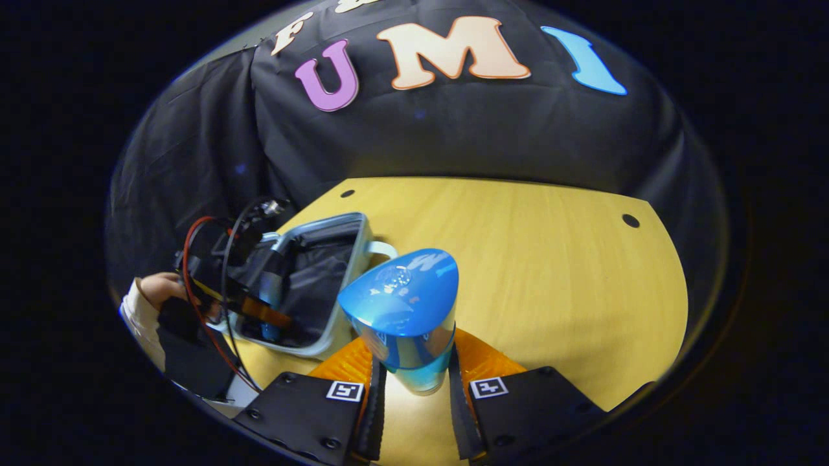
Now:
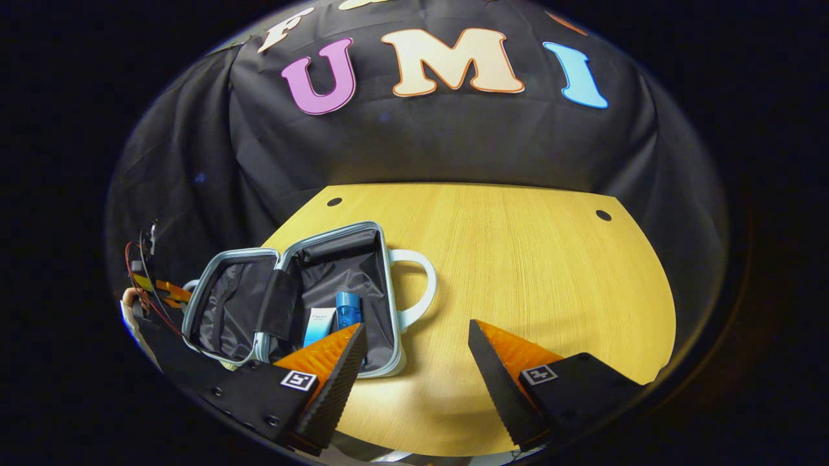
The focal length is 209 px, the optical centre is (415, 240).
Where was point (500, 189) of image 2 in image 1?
[513, 185]
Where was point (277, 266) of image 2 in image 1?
[273, 247]
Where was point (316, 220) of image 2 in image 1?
[326, 210]
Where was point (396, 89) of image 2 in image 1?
[395, 83]
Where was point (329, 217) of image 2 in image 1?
[338, 207]
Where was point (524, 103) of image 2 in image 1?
[533, 89]
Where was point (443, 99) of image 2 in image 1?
[444, 90]
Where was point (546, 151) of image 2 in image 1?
[564, 142]
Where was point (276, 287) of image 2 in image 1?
[266, 266]
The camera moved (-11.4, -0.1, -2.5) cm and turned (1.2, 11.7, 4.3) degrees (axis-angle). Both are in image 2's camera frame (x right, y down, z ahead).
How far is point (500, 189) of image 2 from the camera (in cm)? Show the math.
Same point in image 1: (513, 185)
Lens distortion: too large to triangulate
Depth by eye ~ 60.5 cm
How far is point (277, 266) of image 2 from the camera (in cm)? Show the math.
Same point in image 1: (273, 247)
Lens distortion: too large to triangulate
Depth by eye ~ 33.8 cm
